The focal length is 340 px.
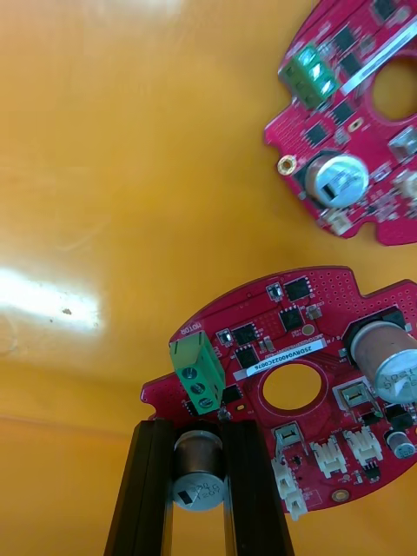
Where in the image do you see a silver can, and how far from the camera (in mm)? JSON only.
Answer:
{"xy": [200, 473], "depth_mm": 89}

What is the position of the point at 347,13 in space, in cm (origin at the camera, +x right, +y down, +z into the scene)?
(4.5, -7.8, 10.3)

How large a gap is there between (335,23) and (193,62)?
45mm

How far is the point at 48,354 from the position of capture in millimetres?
163

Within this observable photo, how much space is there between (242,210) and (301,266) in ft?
0.121

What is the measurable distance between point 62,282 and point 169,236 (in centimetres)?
5.1

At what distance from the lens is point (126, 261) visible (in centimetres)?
14.2

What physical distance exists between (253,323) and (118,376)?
0.097 metres

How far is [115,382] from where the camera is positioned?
0.173 m

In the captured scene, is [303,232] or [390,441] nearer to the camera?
[390,441]

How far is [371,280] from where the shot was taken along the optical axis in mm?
151

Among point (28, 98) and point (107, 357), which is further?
point (107, 357)

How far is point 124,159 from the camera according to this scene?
0.123m

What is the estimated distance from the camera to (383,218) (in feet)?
0.407

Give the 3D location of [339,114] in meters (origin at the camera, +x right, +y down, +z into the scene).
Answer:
(0.046, -0.052, 0.113)

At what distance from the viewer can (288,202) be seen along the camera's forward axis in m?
0.133

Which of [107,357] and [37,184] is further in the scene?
[107,357]

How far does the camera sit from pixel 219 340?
0.105 meters
